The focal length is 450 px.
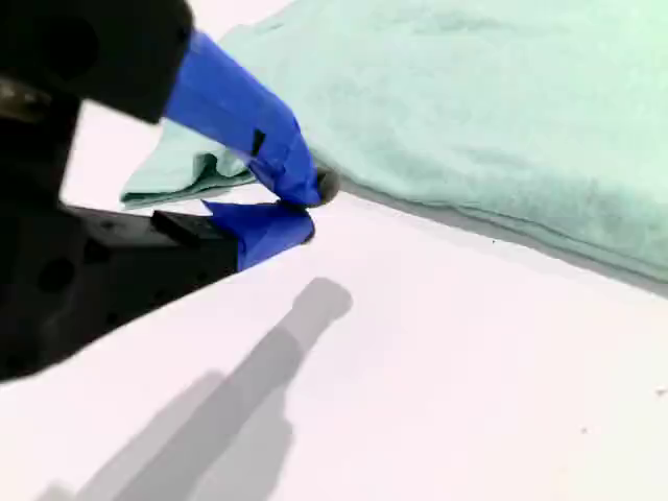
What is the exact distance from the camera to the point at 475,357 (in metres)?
0.122

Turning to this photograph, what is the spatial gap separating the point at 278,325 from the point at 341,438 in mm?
52

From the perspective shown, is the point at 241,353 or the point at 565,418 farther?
the point at 241,353

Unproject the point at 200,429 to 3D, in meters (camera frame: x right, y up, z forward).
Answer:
(-0.048, -0.063, 0.140)

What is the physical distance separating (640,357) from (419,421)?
0.055m

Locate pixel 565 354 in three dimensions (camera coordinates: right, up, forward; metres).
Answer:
(0.052, -0.031, 0.114)

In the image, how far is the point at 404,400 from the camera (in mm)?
121

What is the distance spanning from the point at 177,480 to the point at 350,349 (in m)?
0.062

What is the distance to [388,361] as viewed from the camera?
13.2cm

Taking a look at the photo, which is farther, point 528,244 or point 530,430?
point 528,244

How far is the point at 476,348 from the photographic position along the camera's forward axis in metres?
0.124

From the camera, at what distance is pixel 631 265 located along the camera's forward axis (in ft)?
0.404

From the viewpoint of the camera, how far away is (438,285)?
0.145 meters

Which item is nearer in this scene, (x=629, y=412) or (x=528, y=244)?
(x=629, y=412)

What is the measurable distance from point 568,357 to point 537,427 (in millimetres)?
21

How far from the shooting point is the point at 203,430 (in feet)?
0.456

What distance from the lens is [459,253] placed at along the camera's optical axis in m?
0.152

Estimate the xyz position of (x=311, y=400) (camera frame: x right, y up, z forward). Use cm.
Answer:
(-1.3, -5.1, 13.3)

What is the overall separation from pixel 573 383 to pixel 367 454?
0.054m

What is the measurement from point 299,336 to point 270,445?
37mm

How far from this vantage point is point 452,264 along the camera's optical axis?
0.491 feet
